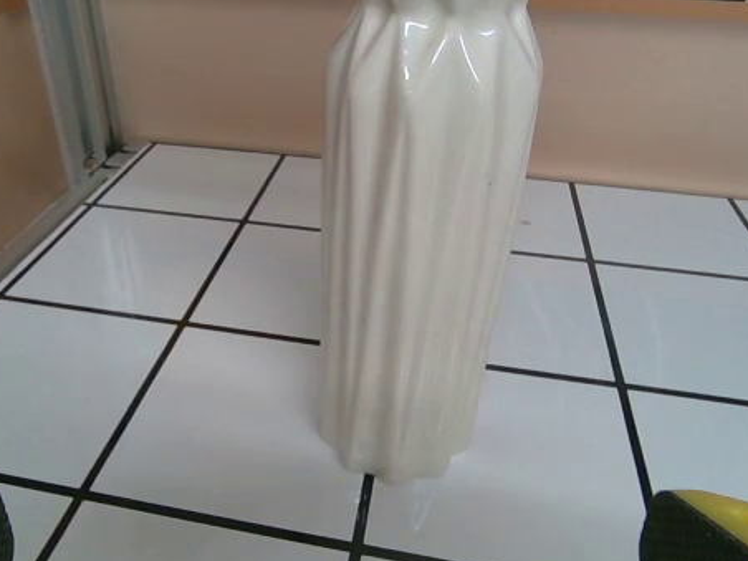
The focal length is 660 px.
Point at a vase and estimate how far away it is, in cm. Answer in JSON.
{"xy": [436, 62], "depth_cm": 15.4}
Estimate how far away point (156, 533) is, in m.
0.220
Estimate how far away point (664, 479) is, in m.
0.240
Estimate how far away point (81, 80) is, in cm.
49.1
